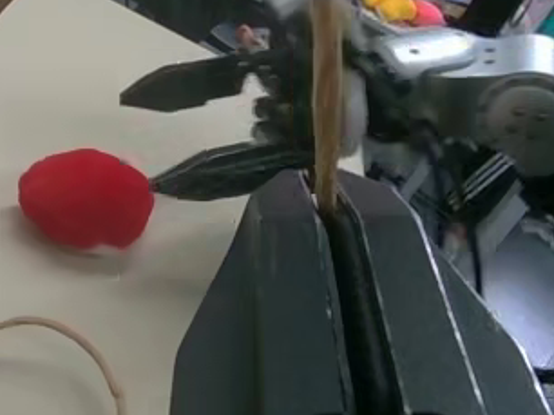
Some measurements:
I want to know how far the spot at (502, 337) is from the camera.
About 6.8 centimetres.

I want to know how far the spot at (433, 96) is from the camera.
It's about 37.3 centimetres away.

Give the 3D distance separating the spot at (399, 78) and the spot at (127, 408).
roughly 20.4 centimetres

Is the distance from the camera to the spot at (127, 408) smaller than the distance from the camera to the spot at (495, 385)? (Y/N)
N

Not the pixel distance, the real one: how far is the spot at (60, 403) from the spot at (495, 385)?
It comes to 26.3 centimetres.

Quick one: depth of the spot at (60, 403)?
About 29.4 centimetres.

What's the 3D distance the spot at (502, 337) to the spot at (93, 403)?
Close to 26.3 centimetres.

